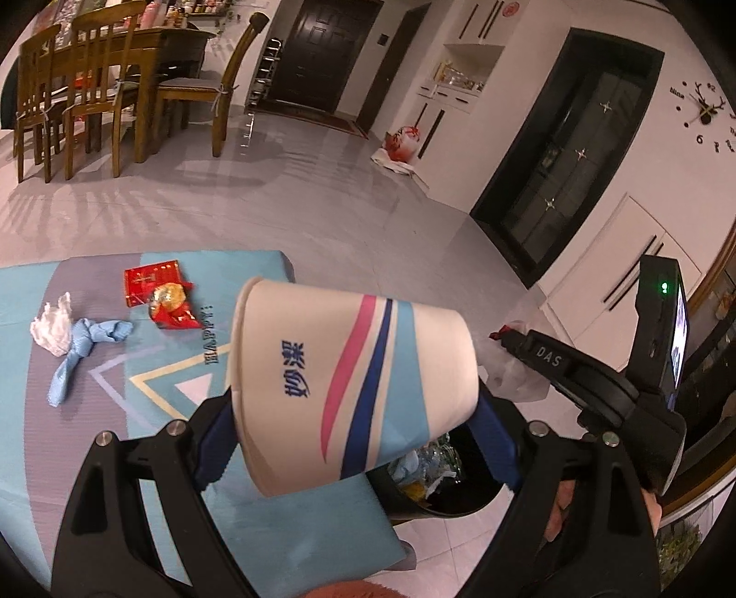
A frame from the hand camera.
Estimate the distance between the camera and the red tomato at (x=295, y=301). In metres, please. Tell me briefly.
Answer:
The camera can't see the red tomato from here.
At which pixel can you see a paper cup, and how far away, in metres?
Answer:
(x=350, y=377), 0.09 meters
